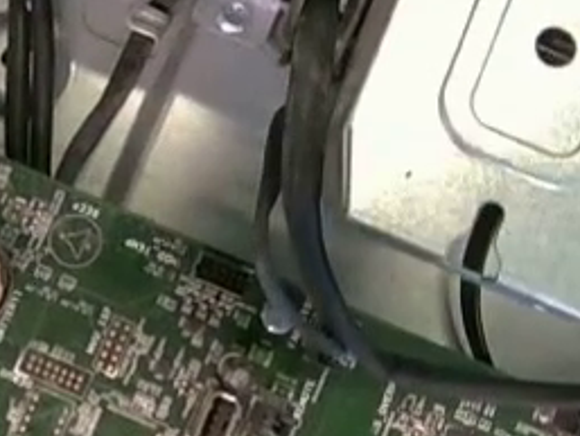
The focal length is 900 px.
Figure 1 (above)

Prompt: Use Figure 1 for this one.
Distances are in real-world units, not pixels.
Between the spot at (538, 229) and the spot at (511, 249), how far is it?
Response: Around 5 mm.

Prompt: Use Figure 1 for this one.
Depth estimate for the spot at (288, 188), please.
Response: Maybe 149 mm.

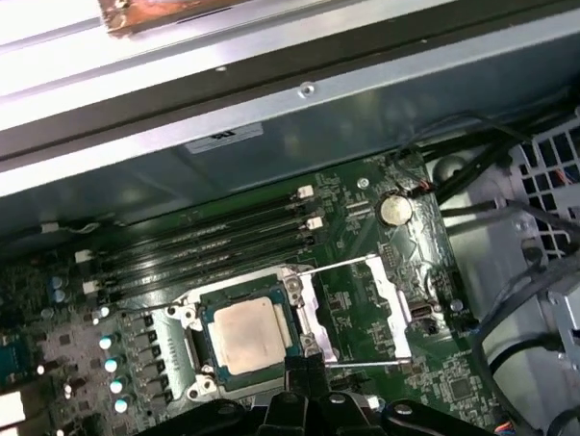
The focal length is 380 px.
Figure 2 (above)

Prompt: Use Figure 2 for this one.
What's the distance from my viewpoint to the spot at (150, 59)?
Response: The depth is 286 mm.

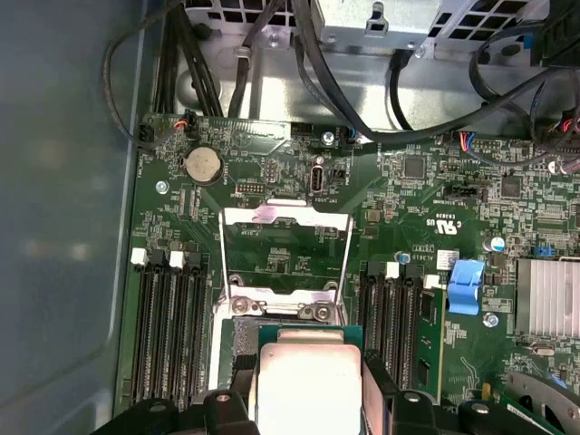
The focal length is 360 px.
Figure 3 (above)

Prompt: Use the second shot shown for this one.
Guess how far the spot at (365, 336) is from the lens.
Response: Looks like 249 mm.

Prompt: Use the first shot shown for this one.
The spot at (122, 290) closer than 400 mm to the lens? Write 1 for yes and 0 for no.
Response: 1

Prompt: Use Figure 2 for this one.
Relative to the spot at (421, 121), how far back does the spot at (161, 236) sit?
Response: The spot at (161, 236) is farther by 46 mm.

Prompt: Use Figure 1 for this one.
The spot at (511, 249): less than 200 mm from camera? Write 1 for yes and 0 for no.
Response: 1

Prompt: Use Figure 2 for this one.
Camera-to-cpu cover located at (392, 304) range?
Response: Approximately 205 mm.

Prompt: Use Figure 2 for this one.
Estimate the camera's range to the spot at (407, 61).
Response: Its depth is about 109 mm.

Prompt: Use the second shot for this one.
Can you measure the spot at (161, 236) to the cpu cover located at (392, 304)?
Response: About 152 mm apart.

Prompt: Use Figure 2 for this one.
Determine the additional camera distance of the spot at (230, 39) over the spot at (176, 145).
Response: Estimated 180 mm.

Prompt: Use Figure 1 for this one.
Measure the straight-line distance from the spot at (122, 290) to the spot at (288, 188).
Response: Roughly 74 mm in a straight line.

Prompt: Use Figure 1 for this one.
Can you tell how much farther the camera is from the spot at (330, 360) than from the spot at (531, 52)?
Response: 77 mm.

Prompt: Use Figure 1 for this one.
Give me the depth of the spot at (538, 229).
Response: Around 139 mm.

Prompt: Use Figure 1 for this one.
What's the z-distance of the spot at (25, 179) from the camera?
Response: It's roughly 205 mm from the lens.

